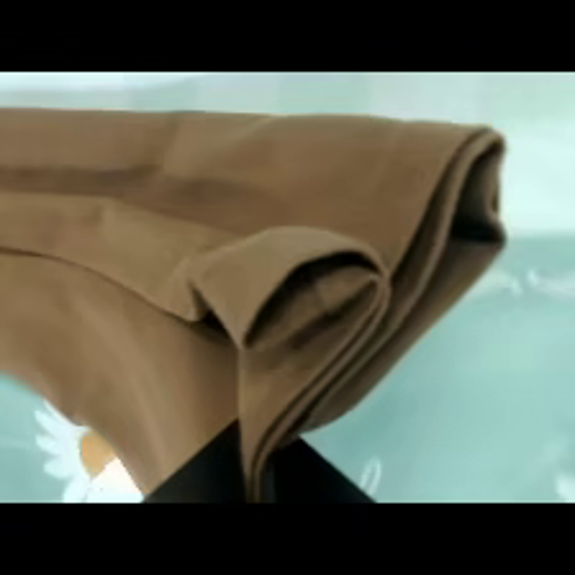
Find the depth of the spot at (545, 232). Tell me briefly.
Estimated at 21.5 cm.
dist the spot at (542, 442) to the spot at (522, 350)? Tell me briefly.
Straight line: 4.1 cm.
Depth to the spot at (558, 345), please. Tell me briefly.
22.7 cm.
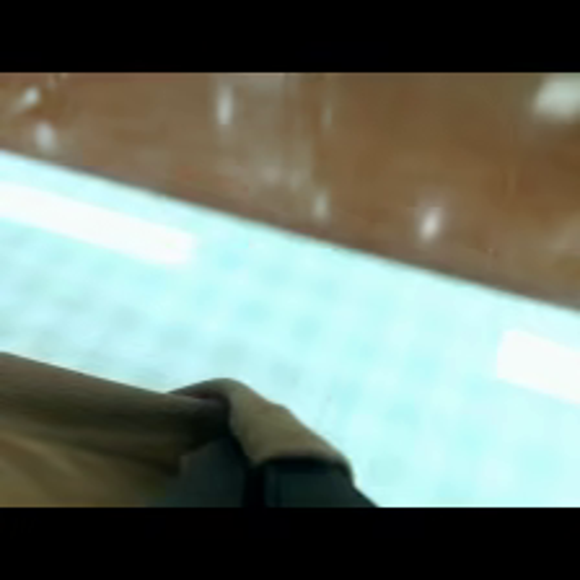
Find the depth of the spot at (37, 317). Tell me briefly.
Estimated at 82.3 cm.
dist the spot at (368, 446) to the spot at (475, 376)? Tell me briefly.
Straight line: 16.8 cm.
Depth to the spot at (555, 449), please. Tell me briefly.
68.8 cm.
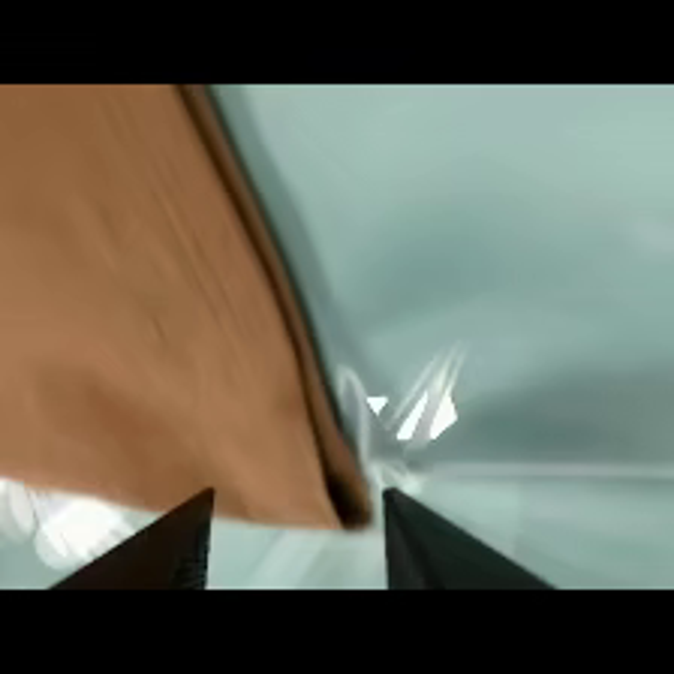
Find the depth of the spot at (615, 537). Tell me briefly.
Estimated at 15.8 cm.
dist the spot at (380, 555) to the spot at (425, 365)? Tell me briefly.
Straight line: 8.1 cm.
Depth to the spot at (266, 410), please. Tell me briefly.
19.9 cm.
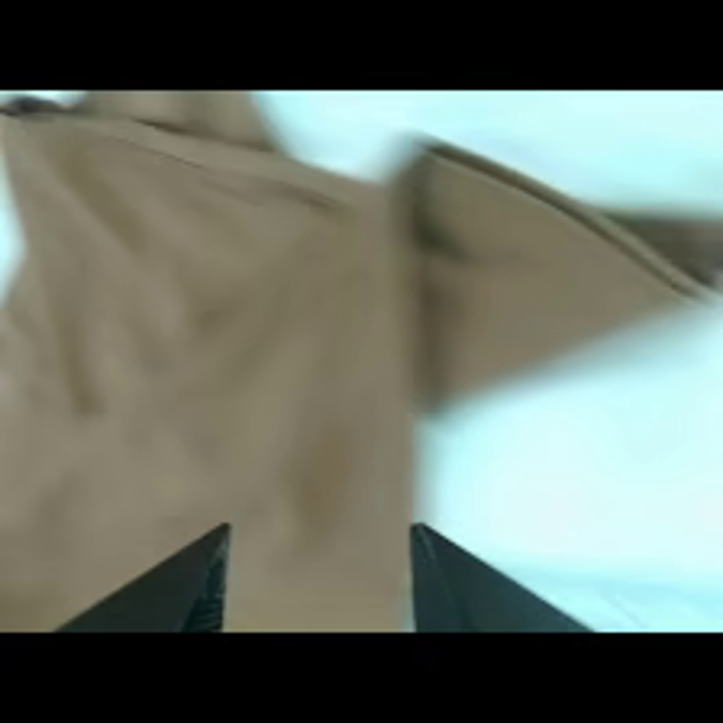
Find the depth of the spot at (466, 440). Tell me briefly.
Estimated at 31.1 cm.
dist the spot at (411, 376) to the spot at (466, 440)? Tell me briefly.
Straight line: 3.6 cm.
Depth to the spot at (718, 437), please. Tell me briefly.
25.4 cm.
